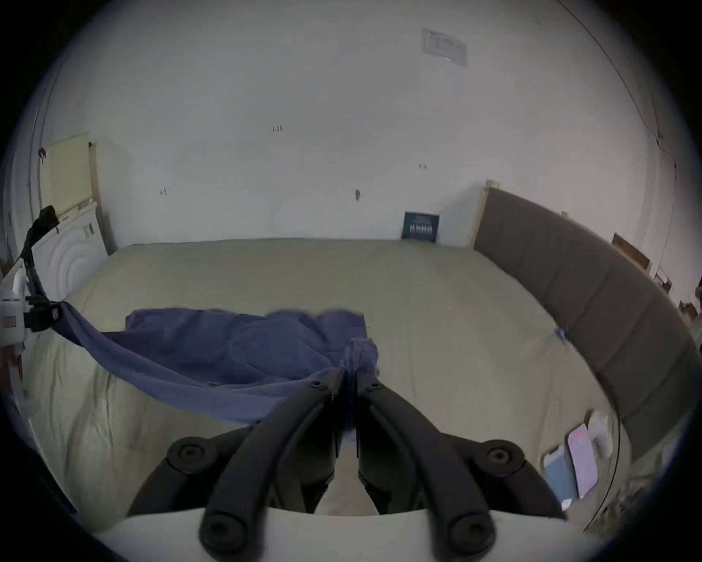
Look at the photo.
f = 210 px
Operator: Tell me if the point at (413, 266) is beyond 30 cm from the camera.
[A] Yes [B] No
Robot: A
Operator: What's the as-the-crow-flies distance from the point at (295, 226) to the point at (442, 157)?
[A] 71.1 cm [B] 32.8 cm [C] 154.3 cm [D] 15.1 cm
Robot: A
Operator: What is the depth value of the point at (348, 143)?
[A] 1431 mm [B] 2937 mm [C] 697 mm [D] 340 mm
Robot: C
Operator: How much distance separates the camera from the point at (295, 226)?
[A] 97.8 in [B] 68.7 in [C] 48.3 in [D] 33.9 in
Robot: D
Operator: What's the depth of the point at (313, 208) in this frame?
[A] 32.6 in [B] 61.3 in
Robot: A
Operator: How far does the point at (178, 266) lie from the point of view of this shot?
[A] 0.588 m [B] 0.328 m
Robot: A
